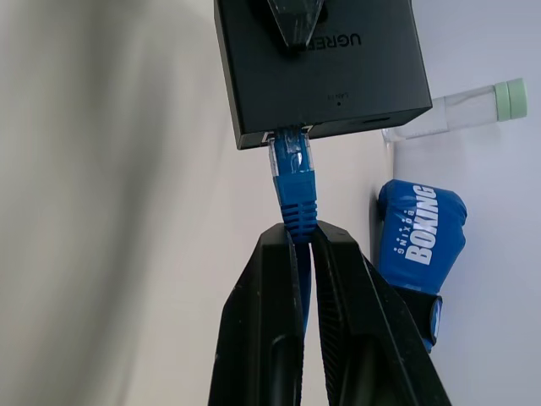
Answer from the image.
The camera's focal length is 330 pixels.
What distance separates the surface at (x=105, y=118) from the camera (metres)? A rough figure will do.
0.13 m
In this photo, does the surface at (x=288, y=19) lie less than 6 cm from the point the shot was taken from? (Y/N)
N
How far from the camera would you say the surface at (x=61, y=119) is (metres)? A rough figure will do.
0.12 m
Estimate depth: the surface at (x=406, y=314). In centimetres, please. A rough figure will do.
6 cm
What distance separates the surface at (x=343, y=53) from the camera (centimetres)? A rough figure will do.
9 cm
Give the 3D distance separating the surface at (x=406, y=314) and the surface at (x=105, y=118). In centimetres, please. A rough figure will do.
13 cm
